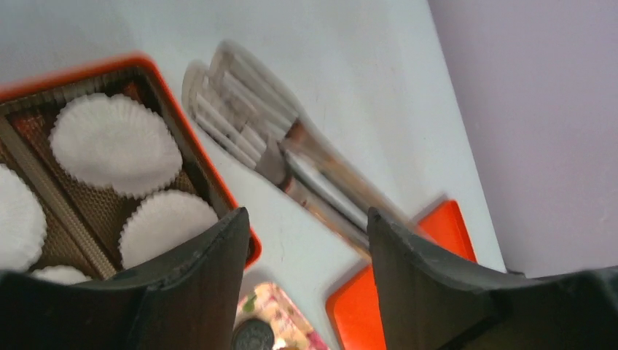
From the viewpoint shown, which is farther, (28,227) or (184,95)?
(184,95)

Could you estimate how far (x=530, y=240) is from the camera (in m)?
0.66

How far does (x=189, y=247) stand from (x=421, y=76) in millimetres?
560

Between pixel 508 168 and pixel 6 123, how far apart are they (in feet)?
2.46

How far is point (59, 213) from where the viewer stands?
218 millimetres

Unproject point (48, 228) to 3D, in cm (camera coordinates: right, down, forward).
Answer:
(-19.9, 4.0, 23.6)

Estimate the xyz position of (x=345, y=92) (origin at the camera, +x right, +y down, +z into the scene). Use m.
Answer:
(0.049, -0.118, 0.446)

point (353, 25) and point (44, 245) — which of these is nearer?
point (44, 245)

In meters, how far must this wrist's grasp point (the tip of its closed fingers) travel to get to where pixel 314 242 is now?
0.25

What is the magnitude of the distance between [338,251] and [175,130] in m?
0.25

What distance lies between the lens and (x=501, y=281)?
0.197ft

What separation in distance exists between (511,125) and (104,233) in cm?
68.5

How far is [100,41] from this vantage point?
0.28 meters

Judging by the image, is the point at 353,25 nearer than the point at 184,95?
No

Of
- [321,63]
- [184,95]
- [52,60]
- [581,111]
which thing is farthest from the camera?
[581,111]

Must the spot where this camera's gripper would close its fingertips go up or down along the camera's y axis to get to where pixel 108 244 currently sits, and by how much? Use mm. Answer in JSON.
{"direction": "down", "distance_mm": 37}

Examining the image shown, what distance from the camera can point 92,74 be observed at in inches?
9.19

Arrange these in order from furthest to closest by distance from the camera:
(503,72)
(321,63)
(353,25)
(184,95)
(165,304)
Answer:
(503,72)
(353,25)
(321,63)
(184,95)
(165,304)

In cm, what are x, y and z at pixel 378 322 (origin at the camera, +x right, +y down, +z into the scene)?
(9.4, 20.2, 43.1)

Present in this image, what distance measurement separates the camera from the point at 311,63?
1.366 feet

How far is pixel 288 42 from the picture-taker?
0.40m

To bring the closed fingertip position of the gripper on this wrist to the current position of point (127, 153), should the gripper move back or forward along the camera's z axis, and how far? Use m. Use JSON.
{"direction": "forward", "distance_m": 0.121}

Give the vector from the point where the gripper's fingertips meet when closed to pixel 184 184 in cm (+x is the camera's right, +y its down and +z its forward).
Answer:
(-11.7, -1.0, 14.5)

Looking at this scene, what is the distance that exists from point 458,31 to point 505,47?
0.10 m

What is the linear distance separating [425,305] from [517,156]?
0.68 m

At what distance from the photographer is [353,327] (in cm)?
40.4

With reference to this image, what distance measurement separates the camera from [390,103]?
50.2 cm
